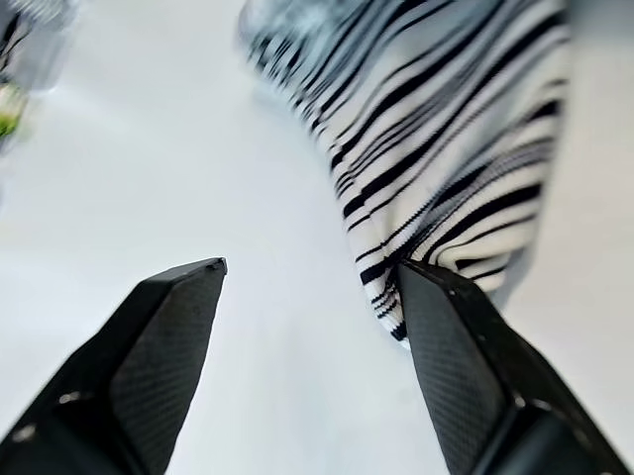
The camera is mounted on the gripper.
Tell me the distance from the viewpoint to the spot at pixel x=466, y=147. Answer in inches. 3.7 inches.
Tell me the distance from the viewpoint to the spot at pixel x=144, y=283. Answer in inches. 2.7 inches.
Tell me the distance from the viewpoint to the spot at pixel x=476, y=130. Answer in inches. 3.7 inches.
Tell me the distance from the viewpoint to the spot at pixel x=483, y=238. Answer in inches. 3.4 inches.
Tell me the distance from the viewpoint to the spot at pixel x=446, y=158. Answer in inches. 3.8 inches.
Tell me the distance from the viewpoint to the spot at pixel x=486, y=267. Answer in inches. 3.4 inches.
